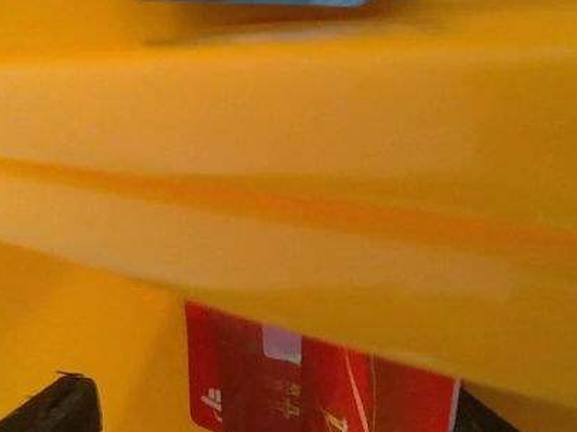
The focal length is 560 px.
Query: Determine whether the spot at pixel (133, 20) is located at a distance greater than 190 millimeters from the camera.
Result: no
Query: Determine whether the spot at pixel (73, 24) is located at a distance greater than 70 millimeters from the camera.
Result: yes
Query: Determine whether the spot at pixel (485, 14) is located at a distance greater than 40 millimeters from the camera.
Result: yes
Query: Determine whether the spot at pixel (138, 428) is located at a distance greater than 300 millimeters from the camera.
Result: no
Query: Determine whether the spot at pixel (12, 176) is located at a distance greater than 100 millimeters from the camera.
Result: no
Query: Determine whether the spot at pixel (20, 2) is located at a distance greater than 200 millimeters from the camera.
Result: no
